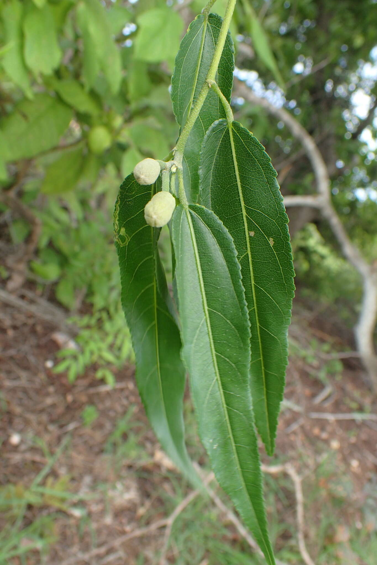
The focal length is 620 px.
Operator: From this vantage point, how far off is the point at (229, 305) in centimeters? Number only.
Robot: 18.7
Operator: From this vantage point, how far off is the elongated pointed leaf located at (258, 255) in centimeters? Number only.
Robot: 20.1
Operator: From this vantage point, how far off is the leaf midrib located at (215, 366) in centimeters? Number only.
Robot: 18.7
